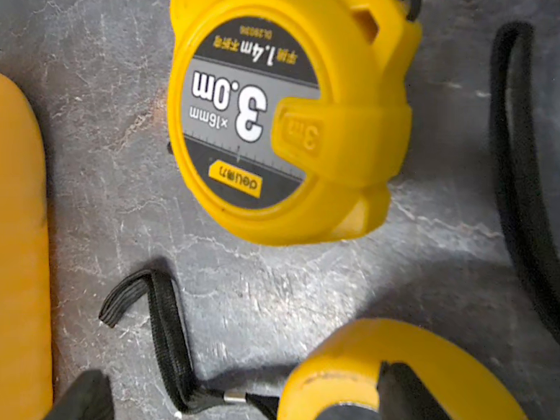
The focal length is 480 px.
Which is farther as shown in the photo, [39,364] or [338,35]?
[39,364]

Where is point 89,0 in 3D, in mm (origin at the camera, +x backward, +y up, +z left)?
(-180, 79, 77)

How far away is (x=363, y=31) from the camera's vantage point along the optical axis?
97mm

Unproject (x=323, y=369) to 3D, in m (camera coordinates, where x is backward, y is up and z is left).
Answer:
(-0.118, -0.033, -0.009)

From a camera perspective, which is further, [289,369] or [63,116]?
[63,116]

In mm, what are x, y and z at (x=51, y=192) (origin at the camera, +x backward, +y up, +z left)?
(-224, 8, 109)

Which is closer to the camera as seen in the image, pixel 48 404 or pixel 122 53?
pixel 122 53

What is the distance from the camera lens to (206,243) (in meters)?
0.170

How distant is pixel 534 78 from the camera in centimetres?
10.3

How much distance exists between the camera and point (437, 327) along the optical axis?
129 mm

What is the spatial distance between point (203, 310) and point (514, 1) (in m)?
0.131

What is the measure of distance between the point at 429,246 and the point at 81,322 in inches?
6.72

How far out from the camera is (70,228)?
8.66 inches

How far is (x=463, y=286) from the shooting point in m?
0.122

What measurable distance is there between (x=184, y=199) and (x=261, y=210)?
0.225 ft

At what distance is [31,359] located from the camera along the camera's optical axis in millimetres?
233

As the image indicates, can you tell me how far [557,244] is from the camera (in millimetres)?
109

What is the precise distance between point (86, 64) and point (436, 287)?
152 mm

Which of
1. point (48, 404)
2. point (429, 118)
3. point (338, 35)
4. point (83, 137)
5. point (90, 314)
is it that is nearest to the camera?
point (338, 35)

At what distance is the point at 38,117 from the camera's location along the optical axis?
0.218 meters

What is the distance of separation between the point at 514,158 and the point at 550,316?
30 mm

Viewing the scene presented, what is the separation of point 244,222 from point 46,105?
0.149m

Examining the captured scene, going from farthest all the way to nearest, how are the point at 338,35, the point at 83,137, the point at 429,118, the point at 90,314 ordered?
the point at 90,314
the point at 83,137
the point at 429,118
the point at 338,35
